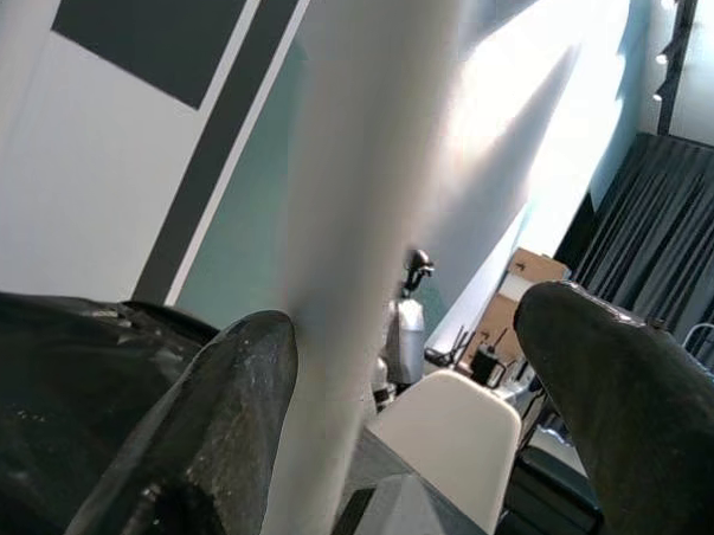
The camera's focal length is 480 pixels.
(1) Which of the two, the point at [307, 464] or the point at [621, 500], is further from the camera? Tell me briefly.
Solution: Looks like the point at [307, 464].
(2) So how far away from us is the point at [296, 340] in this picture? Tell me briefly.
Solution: Maybe 9.9 cm.
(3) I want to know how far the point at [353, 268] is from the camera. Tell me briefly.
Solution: Approximately 9.8 cm.
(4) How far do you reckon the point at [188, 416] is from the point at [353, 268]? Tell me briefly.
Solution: Around 4.6 cm.
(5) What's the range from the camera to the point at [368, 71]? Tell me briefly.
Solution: It's roughly 8.8 cm from the lens.
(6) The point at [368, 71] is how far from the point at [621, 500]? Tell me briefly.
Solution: Estimated: 8.1 cm.
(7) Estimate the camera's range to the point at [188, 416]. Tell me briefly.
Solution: Looks like 6.1 cm.
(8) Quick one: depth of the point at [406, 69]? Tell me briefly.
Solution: Looks like 8.6 cm.
